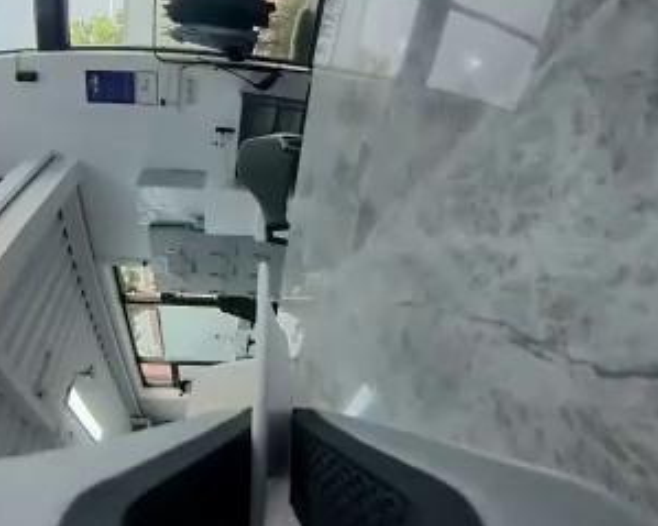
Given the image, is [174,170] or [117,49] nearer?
[117,49]

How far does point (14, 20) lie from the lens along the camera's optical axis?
5.869 feet

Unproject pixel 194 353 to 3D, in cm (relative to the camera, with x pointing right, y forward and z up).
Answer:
(-215.2, 502.1, -149.0)

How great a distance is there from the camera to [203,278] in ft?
11.272

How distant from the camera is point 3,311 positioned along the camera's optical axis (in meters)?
2.039

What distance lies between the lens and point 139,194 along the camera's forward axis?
2.754 meters

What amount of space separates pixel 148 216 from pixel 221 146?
3.267 ft

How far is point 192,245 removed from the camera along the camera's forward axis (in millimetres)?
3140

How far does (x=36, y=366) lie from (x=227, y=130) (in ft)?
10.097

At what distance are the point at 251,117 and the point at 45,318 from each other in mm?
2967

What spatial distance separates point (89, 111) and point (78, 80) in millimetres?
303

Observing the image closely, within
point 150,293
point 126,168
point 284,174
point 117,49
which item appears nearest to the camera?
point 284,174

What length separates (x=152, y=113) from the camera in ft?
8.494

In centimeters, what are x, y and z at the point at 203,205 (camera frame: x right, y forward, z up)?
(-118.4, 297.2, 54.5)

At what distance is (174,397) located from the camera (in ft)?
17.278

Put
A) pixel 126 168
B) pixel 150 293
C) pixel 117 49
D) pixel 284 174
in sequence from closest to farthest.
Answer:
pixel 284 174 < pixel 117 49 < pixel 126 168 < pixel 150 293

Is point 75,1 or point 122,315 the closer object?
point 75,1

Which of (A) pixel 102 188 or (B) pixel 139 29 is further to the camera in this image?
(A) pixel 102 188

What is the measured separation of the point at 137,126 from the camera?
2.628 metres

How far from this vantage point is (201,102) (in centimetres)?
263.5

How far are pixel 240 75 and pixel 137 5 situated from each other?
3.772 feet

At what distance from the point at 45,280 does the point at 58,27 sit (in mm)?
2518

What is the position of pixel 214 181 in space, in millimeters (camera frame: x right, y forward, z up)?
(-1065, 2935, 768)
